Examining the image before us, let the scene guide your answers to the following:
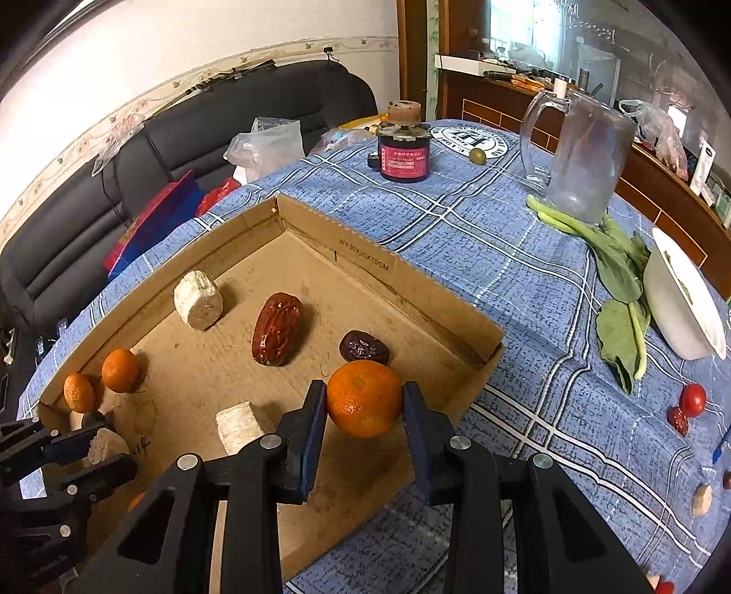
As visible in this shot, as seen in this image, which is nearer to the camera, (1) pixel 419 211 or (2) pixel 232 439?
(2) pixel 232 439

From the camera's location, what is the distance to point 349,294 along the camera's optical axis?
18.8cm

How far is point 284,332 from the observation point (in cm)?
15.1

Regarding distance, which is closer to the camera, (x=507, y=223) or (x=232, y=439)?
(x=232, y=439)

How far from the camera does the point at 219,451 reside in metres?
0.129

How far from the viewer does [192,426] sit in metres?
0.136

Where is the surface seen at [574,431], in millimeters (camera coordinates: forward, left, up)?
(122, -128, -69)

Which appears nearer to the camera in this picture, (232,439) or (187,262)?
(232,439)

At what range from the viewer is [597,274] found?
0.620 ft

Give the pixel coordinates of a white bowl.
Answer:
(685, 301)

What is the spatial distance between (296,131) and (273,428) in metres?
0.753

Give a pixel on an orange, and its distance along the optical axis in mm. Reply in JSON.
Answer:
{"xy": [364, 396], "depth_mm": 105}

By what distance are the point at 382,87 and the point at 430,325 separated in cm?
143.5

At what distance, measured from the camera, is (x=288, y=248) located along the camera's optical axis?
0.727 feet

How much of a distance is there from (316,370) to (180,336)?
0.365 feet

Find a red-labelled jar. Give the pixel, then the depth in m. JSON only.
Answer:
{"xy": [405, 151], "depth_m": 0.250}

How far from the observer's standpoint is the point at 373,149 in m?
0.314

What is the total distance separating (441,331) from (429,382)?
0.030 metres

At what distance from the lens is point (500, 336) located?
0.398 ft

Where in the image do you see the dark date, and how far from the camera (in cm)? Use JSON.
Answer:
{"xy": [364, 347], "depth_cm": 14.7}

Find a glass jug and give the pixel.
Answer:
[580,160]

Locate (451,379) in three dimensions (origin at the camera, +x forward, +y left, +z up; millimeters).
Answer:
(149, -51, -36)
